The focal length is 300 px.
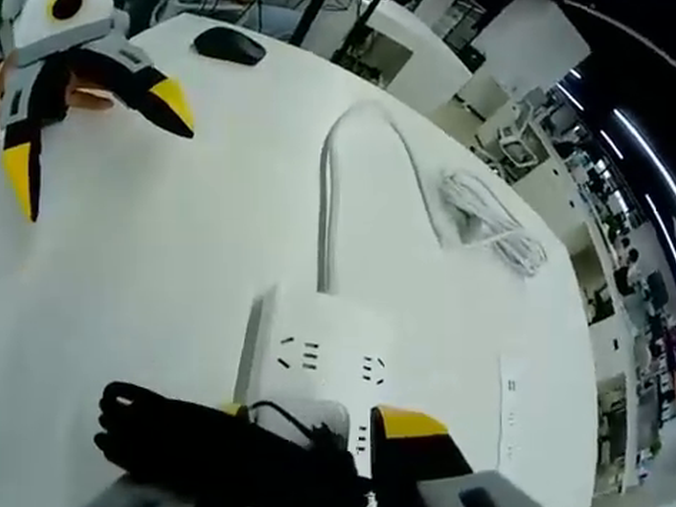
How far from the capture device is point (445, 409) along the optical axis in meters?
0.232

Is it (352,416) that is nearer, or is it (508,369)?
(352,416)

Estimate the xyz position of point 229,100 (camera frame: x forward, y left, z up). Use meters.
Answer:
(0.285, 0.114, 0.171)

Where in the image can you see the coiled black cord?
(199, 444)

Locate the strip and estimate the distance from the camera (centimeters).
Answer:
(320,366), 16.2 centimeters

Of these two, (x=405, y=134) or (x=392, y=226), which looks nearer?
(x=392, y=226)

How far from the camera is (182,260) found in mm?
181

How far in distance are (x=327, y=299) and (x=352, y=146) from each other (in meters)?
0.224

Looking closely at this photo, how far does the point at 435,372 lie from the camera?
24.6 cm

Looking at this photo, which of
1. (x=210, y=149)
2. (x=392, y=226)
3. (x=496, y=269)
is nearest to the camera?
(x=210, y=149)

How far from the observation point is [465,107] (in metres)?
3.640

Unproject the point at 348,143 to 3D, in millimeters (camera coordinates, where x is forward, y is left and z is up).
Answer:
(345, -14, 132)

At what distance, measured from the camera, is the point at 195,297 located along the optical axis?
175 millimetres

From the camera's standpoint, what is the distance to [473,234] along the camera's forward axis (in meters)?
0.360

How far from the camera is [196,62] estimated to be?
297 mm

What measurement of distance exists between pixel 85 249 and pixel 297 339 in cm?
15.5

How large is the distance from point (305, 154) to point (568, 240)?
8.256ft

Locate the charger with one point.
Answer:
[305,424]

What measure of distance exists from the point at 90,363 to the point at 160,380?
0.046 m

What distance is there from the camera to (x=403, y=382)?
22.4cm
